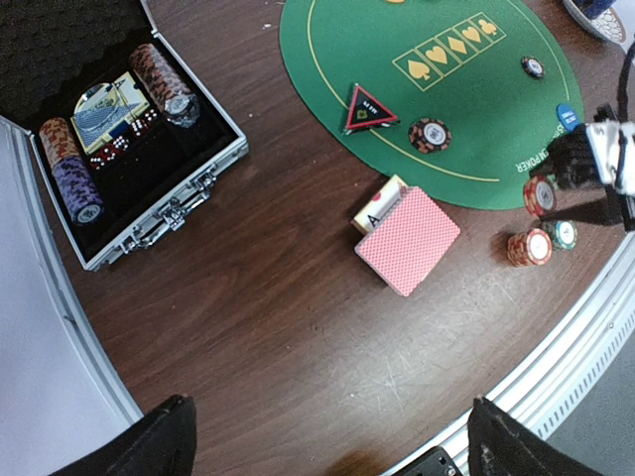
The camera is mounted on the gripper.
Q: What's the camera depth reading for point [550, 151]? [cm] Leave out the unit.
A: 17.2
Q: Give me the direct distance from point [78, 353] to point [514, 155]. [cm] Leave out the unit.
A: 58.9
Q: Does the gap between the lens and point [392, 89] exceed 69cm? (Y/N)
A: N
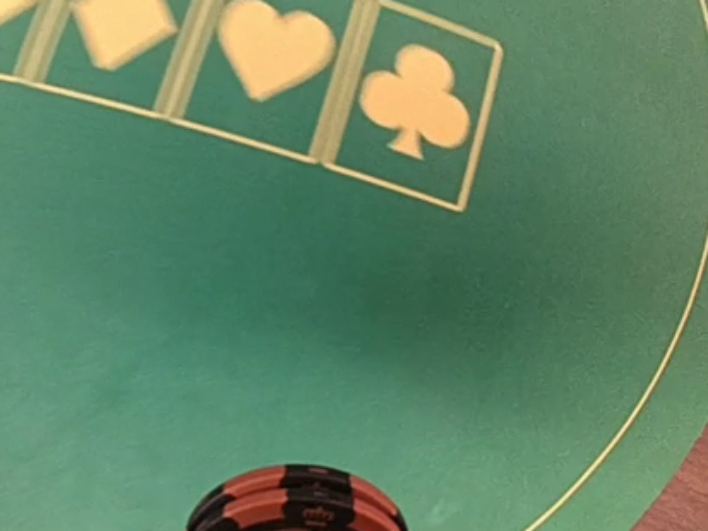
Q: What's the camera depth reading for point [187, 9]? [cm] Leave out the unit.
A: 15.3
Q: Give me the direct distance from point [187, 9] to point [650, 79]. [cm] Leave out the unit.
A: 15.6
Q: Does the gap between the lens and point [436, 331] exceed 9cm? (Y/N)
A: Y
